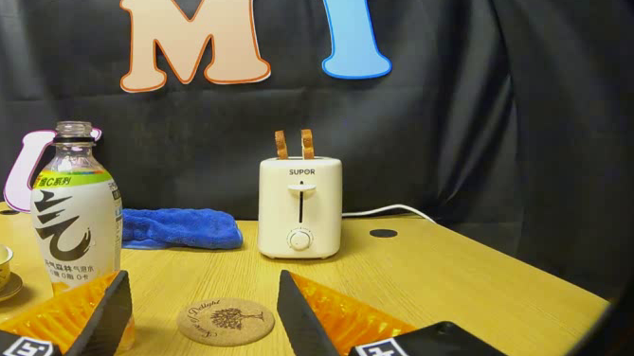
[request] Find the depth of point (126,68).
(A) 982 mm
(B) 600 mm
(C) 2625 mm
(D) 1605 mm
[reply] B
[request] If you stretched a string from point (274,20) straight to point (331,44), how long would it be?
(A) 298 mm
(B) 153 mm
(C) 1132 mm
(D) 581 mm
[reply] B
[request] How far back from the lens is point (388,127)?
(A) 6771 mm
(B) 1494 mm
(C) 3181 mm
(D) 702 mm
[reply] D
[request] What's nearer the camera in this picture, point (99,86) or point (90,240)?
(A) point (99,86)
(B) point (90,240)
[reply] B
